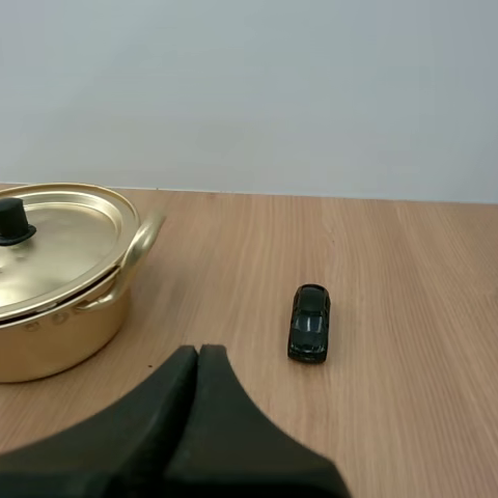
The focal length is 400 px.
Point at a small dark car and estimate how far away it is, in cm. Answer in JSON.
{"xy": [311, 305], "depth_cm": 29.6}
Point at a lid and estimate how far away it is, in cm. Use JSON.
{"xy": [49, 239], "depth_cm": 27.6}
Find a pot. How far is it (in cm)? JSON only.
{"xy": [19, 298], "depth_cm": 23.4}
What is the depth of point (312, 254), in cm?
38.3
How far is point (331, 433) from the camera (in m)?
0.234
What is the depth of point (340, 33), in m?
0.386
